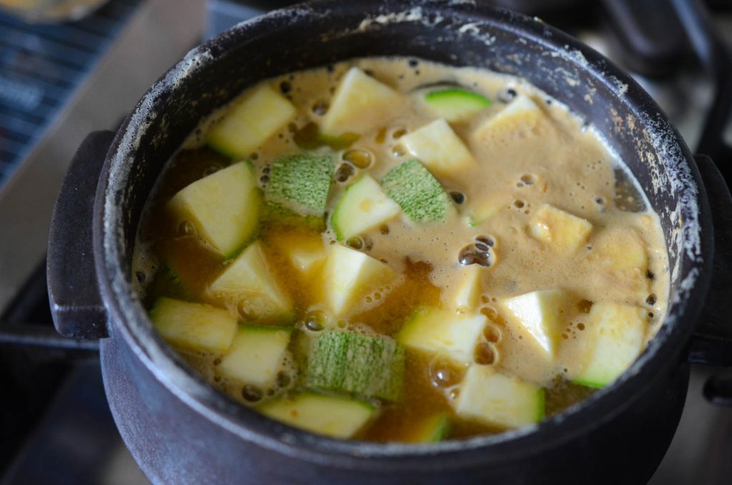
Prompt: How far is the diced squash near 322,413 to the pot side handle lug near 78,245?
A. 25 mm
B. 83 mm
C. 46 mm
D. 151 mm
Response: B

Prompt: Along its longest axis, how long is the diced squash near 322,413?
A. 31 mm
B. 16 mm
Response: A

